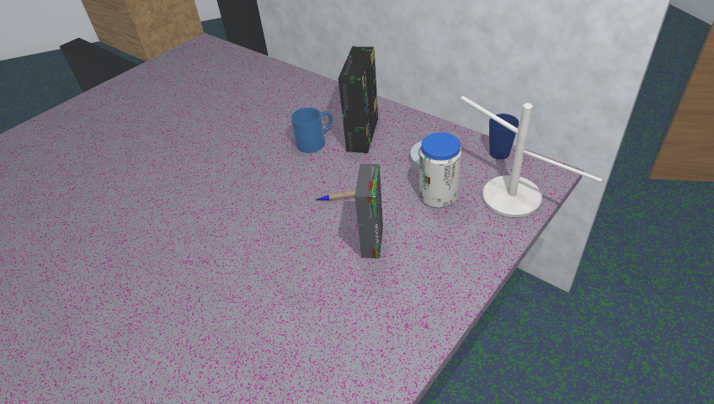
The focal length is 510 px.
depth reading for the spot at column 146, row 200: 123.1cm
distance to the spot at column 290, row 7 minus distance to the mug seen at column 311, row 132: 66.8cm
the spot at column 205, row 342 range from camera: 93.1cm
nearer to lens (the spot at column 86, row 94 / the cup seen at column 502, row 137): The cup seen at column 502, row 137
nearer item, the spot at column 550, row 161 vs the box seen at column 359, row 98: The spot at column 550, row 161
